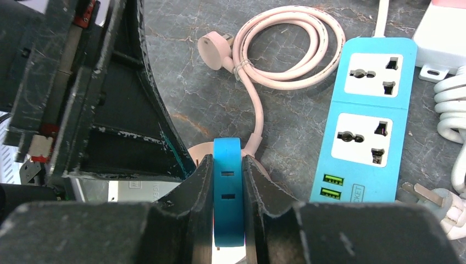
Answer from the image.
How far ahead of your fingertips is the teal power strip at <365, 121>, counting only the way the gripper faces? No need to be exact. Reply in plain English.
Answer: Looking down the gripper's axis, the fingertips are behind the teal power strip at <365, 121> by 27mm.
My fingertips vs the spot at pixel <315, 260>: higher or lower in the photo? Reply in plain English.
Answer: The fingertips are higher in the photo.
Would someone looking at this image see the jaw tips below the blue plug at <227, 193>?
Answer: No.
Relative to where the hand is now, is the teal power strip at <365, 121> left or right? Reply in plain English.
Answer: To center on the teal power strip at <365, 121>, the arm must translate right.
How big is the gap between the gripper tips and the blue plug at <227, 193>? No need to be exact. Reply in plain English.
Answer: From the end effector fingertips to the blue plug at <227, 193> it is 29mm.
